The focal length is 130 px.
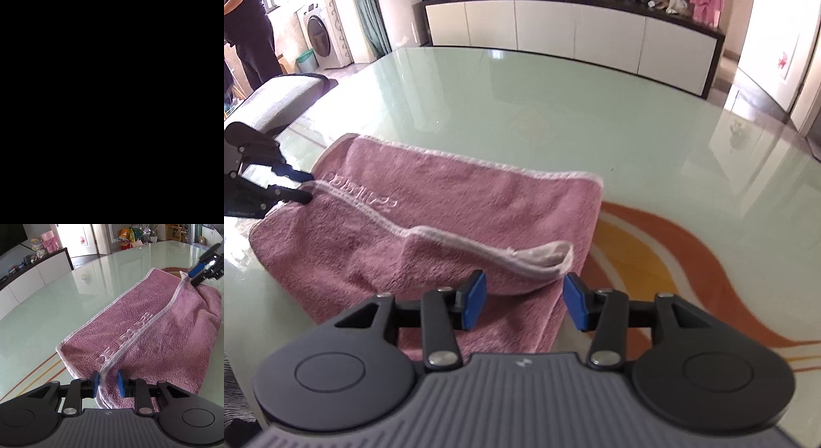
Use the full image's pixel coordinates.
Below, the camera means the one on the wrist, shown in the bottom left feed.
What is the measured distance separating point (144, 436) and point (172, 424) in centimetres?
1.5

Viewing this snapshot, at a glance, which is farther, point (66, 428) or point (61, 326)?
point (61, 326)

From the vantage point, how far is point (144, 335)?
7.94 inches

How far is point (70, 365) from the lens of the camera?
0.182 metres

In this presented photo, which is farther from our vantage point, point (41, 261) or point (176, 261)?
point (41, 261)

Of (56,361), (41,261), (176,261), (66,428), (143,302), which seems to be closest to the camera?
(66,428)

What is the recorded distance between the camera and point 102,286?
0.357 meters

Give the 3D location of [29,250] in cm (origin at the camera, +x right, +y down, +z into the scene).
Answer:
(-105.9, -115.1, 114.7)

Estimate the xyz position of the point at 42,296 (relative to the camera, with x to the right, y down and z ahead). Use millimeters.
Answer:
(-242, -144, 393)

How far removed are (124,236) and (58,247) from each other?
4.110ft

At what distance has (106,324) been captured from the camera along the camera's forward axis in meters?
0.240

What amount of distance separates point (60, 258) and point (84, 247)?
48.10 inches

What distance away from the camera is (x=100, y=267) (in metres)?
0.455

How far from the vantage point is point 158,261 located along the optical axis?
1.492ft

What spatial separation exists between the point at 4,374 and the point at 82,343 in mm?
216

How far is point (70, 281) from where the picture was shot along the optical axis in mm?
419

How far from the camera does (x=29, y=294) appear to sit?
4.108 feet
